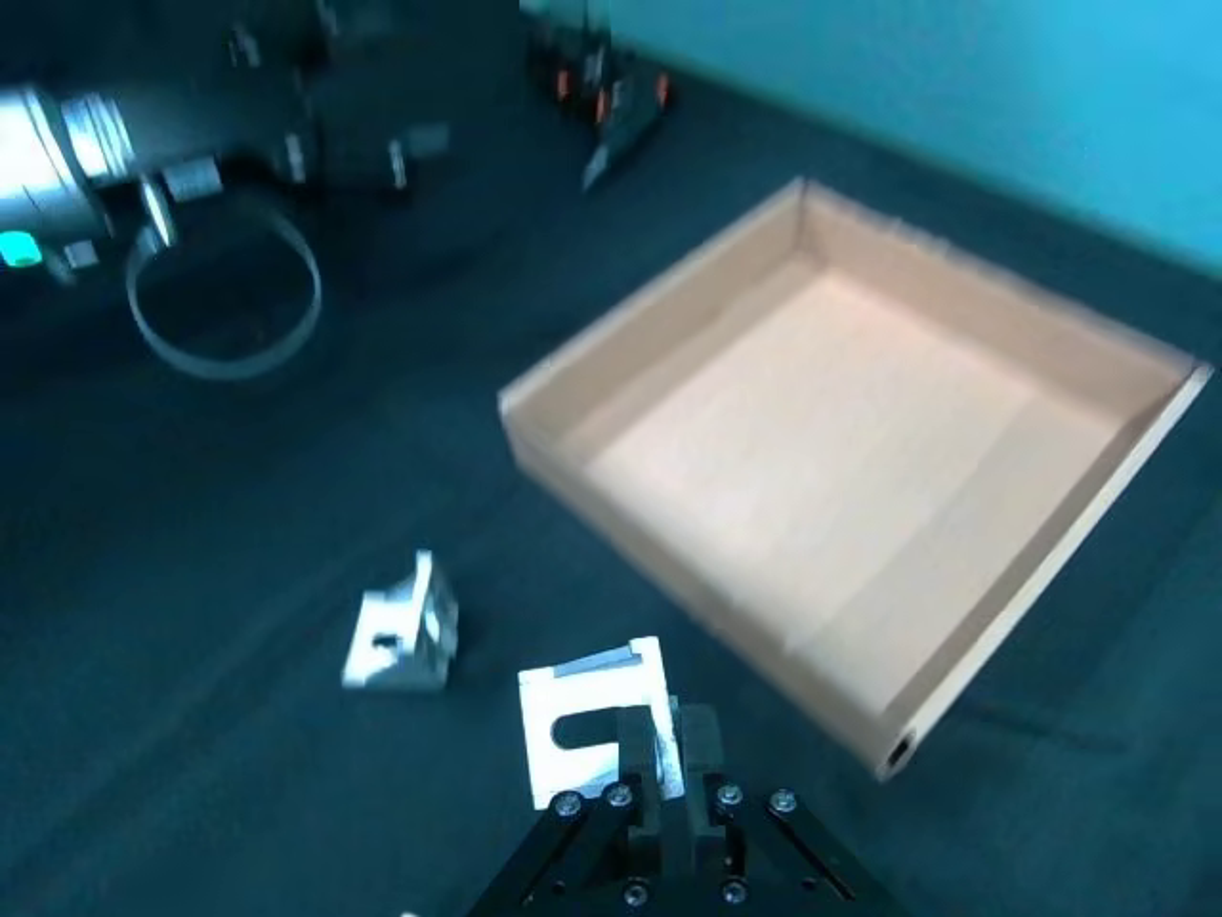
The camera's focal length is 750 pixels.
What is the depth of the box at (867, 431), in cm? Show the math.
Real span ≈ 20.4 cm
Opposite edges: (668, 271), (1051, 579)
Span in the image = √((1051 - 668)² + (579 - 271)²) = 491 px
Distance = focal length × real span / span in the image = 750 × 20.4 / 491 = 31.2 cm
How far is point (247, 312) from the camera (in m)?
0.421
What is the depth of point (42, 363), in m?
0.407
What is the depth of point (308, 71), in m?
0.353
